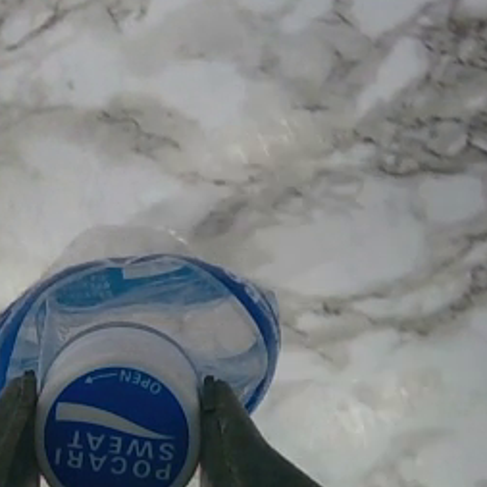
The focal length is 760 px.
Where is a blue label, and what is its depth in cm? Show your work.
Position in the image: (114, 428)
Edge pixels: (62, 486), (170, 392)
Size in pixels = √((170 − 62)² + (486 − 392)²) = 143 px
Real size ≈ 2.5 cm
Distance from the camera = focal length × real size ÷ size in pixels = 760 × 2.5 ÷ 143 = 13.3 cm
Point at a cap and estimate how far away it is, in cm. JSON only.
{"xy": [120, 391], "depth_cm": 12.9}
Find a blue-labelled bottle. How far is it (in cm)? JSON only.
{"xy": [124, 332], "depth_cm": 14.2}
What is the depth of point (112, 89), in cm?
35.2
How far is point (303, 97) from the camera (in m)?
0.348
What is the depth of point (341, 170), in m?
0.351
